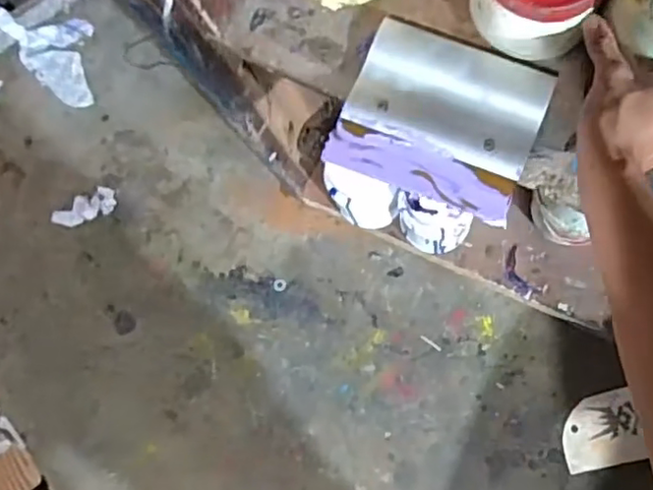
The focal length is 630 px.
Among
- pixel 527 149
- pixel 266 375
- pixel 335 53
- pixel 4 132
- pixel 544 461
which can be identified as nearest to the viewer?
pixel 527 149

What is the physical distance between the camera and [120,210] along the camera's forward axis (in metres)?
1.115

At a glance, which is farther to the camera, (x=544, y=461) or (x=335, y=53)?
(x=544, y=461)

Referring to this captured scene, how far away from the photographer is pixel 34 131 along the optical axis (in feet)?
3.891

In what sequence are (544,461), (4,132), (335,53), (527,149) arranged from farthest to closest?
(4,132) > (544,461) > (335,53) > (527,149)

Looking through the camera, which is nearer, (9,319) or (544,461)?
(544,461)

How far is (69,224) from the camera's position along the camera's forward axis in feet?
3.657

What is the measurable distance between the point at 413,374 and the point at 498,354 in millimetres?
131

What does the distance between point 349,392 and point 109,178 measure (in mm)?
535

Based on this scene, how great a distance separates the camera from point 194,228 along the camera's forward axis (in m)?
1.077

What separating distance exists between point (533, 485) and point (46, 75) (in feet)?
3.455

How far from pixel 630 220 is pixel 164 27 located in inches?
15.07

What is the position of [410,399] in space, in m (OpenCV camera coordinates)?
(0.130, 0.231, 0.939)

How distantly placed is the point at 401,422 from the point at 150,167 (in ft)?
1.903

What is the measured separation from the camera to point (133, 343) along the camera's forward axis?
1055 mm

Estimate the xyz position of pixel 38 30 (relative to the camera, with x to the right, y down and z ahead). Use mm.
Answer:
(-490, -380, 1228)

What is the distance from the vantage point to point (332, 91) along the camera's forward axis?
21.09 inches

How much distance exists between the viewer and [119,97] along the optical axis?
1.166 meters

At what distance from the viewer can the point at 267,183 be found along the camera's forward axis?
1045mm

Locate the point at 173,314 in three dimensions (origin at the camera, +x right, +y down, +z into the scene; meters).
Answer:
(-0.224, 0.106, 1.042)

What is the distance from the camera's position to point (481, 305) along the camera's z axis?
0.942m

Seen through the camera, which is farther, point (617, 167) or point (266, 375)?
point (266, 375)

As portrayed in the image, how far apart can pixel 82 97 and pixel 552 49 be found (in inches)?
36.33
